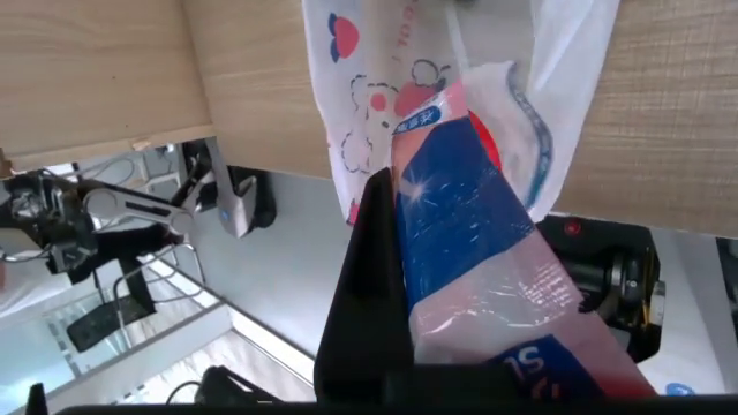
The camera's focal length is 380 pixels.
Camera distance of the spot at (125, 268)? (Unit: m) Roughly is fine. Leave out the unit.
2.5

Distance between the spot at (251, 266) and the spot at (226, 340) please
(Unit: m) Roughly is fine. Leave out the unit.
0.8

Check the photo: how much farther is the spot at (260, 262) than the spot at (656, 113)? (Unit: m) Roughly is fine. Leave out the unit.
1.9

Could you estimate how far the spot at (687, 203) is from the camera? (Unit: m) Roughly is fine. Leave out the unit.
0.2

